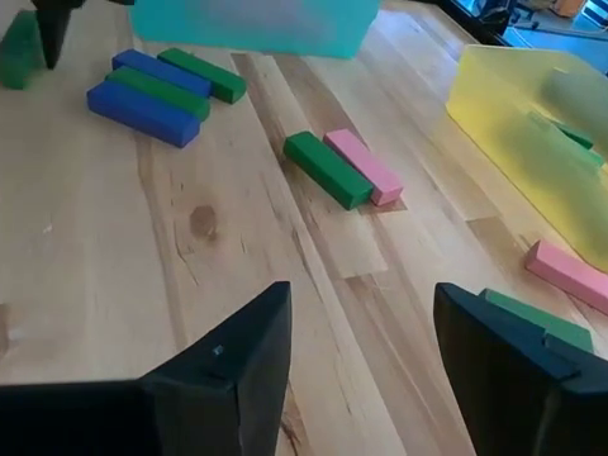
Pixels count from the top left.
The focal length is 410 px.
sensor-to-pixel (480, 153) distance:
39.5 centimetres
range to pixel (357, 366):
21.9 centimetres
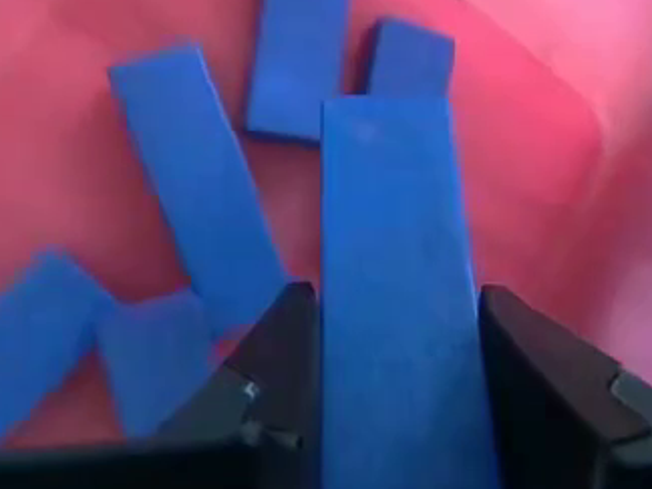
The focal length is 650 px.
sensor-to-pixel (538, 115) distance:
21.8 centimetres
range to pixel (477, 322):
9.5 centimetres
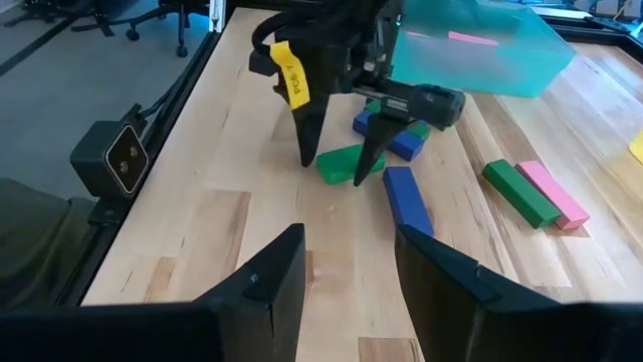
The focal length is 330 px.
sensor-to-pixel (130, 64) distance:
192.3 centimetres
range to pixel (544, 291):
25.2 centimetres
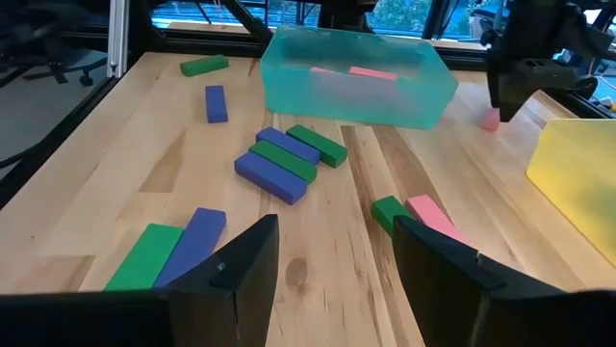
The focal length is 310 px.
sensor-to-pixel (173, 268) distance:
22.1 centimetres
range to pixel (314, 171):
32.0 centimetres
